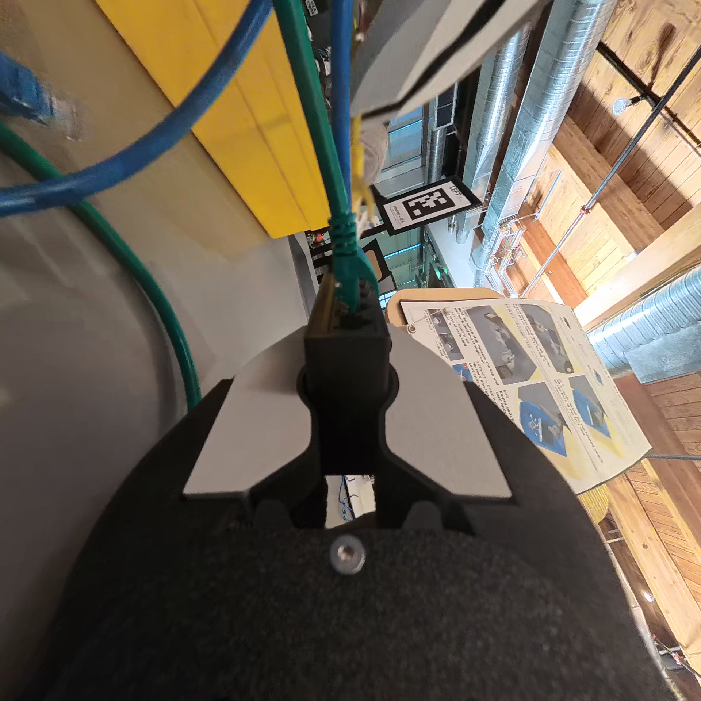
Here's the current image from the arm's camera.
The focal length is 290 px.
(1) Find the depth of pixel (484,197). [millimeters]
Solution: ~4708 millimeters
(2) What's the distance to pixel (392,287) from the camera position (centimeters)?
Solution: ~360.9 centimeters
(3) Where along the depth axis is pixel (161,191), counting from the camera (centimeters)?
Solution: ~17.0 centimeters
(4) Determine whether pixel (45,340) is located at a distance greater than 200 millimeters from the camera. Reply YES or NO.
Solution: NO
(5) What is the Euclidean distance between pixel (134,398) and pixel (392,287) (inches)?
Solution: ~143.2 inches
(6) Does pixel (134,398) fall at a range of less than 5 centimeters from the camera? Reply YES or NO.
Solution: NO
